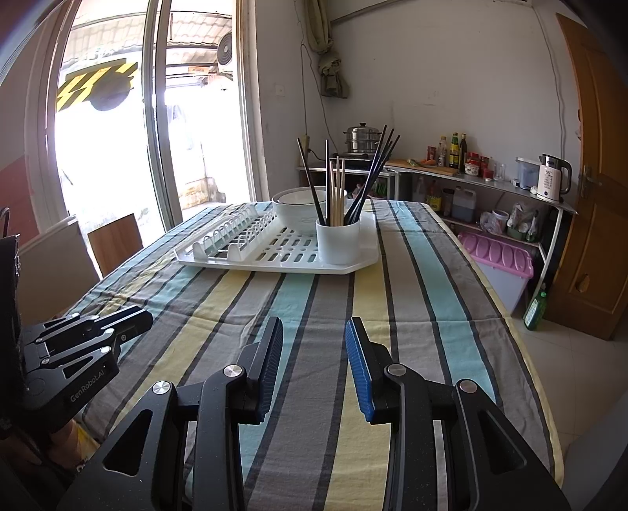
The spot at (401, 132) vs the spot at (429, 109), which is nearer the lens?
the spot at (429, 109)
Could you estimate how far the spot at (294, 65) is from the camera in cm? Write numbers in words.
one hundred thirty-one centimetres
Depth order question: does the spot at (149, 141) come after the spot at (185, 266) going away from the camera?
yes
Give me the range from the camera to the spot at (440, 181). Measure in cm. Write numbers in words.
one hundred forty-two centimetres
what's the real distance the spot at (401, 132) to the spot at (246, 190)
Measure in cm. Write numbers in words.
one hundred twenty-four centimetres
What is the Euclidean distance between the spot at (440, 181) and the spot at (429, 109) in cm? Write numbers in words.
fifty-four centimetres
